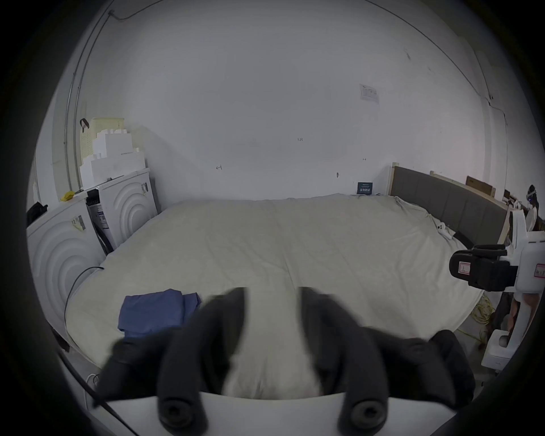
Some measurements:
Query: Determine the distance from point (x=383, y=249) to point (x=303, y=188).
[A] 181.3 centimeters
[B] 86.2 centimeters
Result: [B] 86.2 centimeters
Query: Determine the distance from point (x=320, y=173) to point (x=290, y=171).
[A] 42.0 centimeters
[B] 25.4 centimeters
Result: [B] 25.4 centimeters
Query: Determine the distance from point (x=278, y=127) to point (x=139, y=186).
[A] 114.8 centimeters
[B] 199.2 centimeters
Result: [A] 114.8 centimeters
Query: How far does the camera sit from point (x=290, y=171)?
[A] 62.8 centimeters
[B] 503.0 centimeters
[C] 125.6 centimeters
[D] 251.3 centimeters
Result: [C] 125.6 centimeters
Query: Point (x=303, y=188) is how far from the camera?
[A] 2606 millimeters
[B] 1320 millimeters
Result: [B] 1320 millimeters
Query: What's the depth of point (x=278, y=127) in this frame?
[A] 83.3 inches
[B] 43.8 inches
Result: [B] 43.8 inches
